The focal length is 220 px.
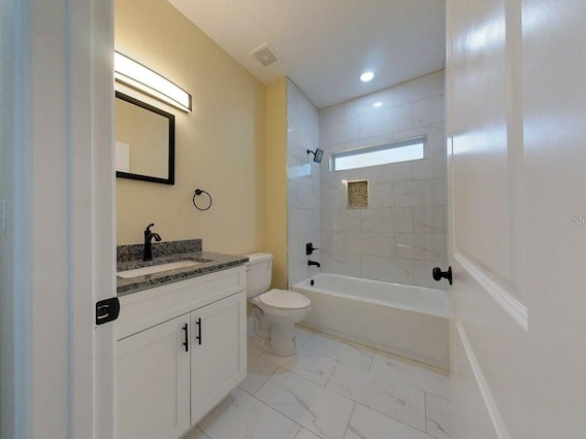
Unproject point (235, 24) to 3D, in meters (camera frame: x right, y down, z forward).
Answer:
(-0.42, -1.46, 1.68)

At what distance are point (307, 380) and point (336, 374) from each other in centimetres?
21

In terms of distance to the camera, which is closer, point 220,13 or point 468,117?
point 468,117

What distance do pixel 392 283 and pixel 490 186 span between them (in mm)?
2205

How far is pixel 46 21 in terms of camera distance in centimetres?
47

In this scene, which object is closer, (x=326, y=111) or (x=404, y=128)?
(x=404, y=128)

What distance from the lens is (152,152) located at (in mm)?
1462

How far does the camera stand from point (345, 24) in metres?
1.65

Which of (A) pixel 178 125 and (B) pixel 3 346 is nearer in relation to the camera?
(B) pixel 3 346

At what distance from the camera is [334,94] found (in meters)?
2.50

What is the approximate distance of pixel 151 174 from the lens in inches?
57.1

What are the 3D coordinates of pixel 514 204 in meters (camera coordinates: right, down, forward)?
(0.31, -0.02, 0.29)

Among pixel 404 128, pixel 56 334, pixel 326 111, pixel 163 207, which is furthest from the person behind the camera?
pixel 326 111

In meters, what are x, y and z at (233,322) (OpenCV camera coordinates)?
(-0.34, 0.59, 1.30)

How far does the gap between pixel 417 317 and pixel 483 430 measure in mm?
1379

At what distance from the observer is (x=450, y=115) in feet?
2.51

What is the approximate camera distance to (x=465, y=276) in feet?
1.83

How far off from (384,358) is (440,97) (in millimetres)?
2422

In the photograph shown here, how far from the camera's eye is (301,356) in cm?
175

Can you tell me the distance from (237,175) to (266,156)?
0.49 metres

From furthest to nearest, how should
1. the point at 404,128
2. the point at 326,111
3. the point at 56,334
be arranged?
the point at 326,111
the point at 404,128
the point at 56,334

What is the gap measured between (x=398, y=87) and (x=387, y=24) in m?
0.79

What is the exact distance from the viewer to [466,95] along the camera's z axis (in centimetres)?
53
